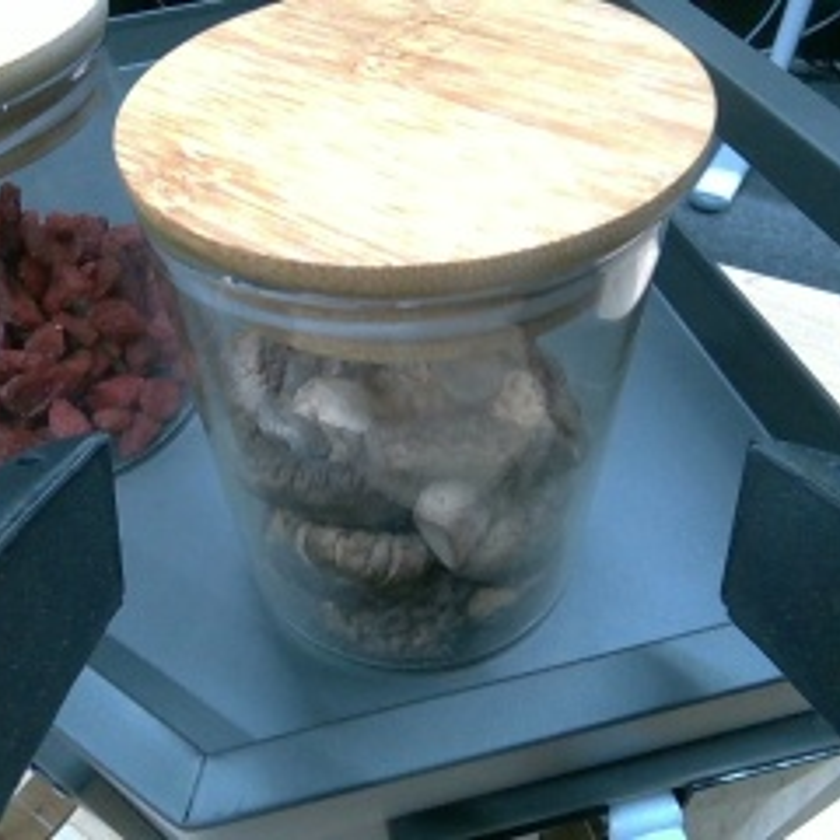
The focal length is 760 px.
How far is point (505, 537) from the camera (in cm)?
11.0
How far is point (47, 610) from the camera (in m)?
0.076
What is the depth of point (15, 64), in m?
0.109
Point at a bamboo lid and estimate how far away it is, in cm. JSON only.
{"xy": [379, 148], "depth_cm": 7.9}
